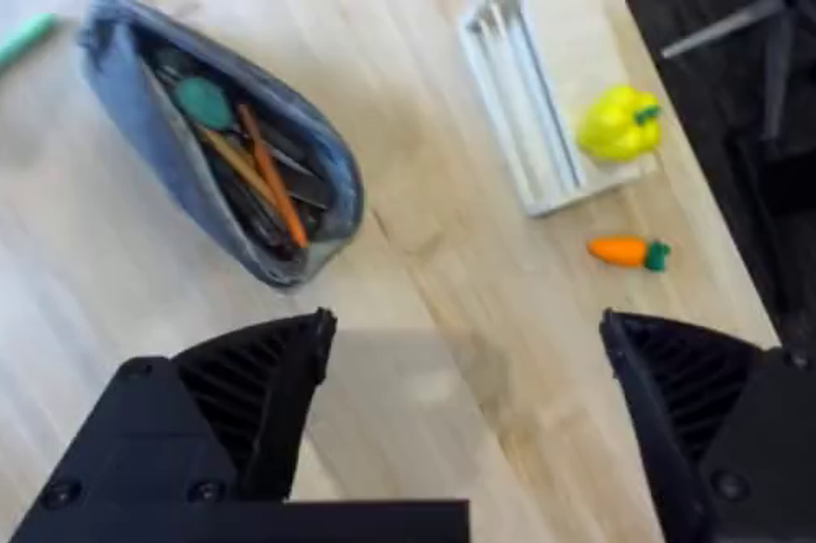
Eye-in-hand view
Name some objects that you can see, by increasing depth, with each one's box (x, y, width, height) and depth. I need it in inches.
1. gray pencil case: [80, 0, 284, 289], 14.8 in
2. orange pencil: [237, 104, 70, 144], 17.8 in
3. yellow toy bell pepper: [576, 85, 85, 76], 17.9 in
4. white tray: [460, 0, 194, 215], 20.0 in
5. orange toy carrot: [588, 236, 83, 36], 21.6 in

